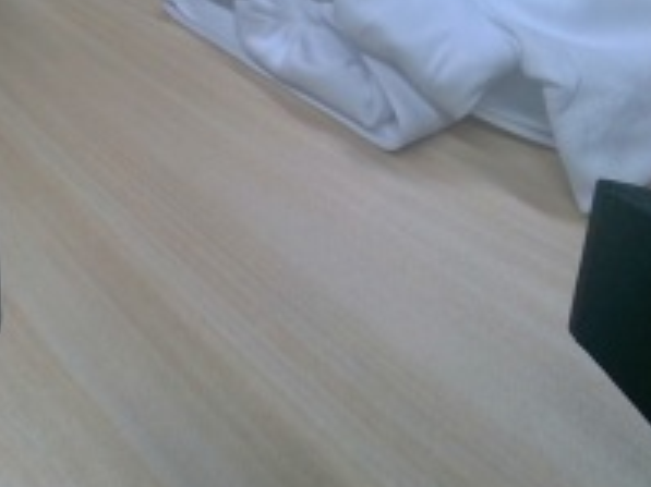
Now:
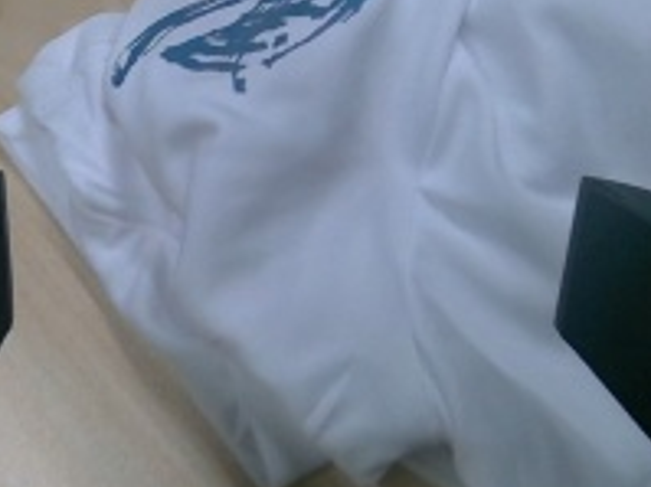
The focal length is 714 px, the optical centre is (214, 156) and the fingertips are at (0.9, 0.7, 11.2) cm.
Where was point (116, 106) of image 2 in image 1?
out of view
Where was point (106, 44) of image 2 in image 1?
out of view
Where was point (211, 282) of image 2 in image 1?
out of view
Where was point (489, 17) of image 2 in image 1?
out of view
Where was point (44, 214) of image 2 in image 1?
[208, 46]
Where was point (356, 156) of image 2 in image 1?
out of view
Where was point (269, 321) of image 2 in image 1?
[399, 13]
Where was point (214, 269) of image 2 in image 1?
out of view
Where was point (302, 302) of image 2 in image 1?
[418, 2]
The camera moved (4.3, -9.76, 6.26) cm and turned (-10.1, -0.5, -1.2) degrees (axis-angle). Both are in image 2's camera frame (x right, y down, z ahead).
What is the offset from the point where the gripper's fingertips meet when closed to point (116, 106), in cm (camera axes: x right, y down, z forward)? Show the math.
Same point in image 1: out of view, so can't triangulate
Depth by eye ≈ 14.9 cm
Right of the camera = (x − centre x) × depth ÷ focal length = (116 − 214) × 14.9 ÷ 714 = -2.0 cm
Down from the camera = (y − centre y) × depth ÷ focal length = (106 − 156) × 14.9 ÷ 714 = -1.0 cm
From the fingertips = (right, down, depth) − fingertips = (-2.0, -1.0, 14.9) − (0.9, 0.7, 11.2) = (-2.9, -1.7, 3.7) cm
Would closing now pinch that exact spot? no
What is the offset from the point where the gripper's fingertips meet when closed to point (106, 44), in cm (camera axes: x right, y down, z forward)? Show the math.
Same point in image 1: out of view, so can't triangulate
Depth by eye ≈ 17.0 cm
Right of the camera = (x − centre x) × depth ÷ focal length = (106 − 214) × 17.0 ÷ 714 = -2.6 cm
Down from the camera = (y − centre y) × depth ÷ focal length = (44 − 156) × 17.0 ÷ 714 = -2.7 cm
From the fingertips = (right, down, depth) − fingertips = (-2.6, -2.7, 17.0) − (0.9, 0.7, 11.2) = (-3.5, -3.4, 5.8) cm
Would closing now pinch that exact spot? no
